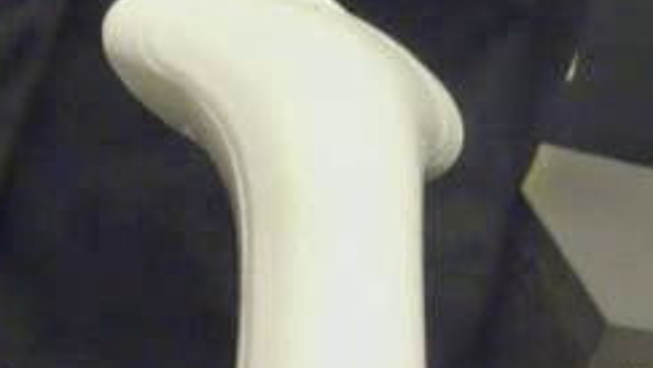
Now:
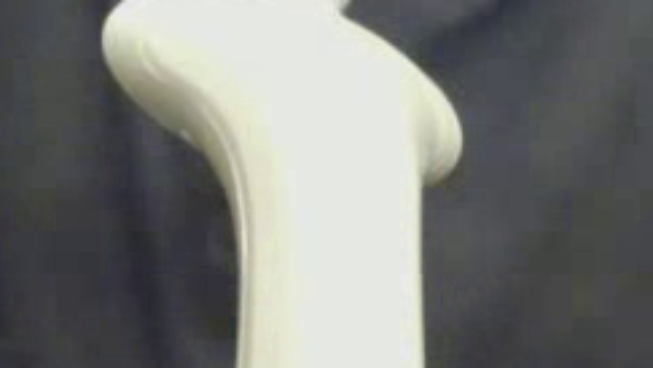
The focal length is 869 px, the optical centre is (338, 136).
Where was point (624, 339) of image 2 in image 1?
out of view
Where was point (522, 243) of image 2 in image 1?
out of view
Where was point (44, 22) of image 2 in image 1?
out of view
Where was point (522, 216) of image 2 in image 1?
out of view
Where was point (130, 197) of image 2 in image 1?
out of view
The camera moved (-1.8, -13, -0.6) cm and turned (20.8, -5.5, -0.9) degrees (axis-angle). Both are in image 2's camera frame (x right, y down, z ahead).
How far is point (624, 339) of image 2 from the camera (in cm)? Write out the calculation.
Same point in image 1: out of view, so can't triangulate
Depth: about 34.9 cm
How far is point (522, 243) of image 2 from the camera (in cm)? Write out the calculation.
Same point in image 1: out of view, so can't triangulate
Depth: about 35.9 cm
